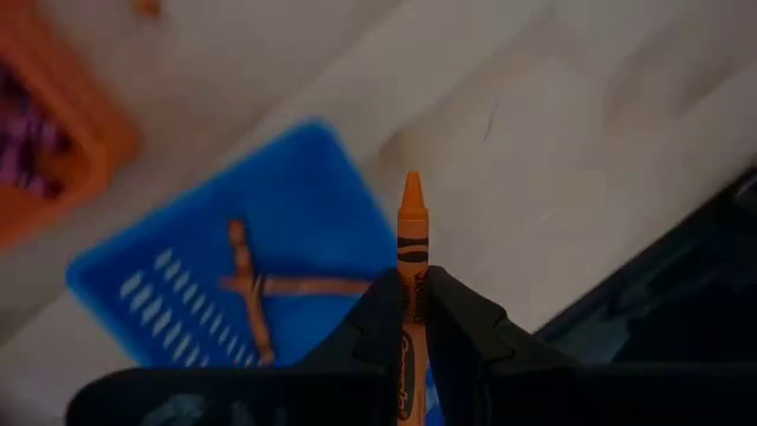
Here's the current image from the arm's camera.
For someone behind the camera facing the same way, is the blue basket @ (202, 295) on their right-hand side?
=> no
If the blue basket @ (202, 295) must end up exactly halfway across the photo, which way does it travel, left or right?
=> right
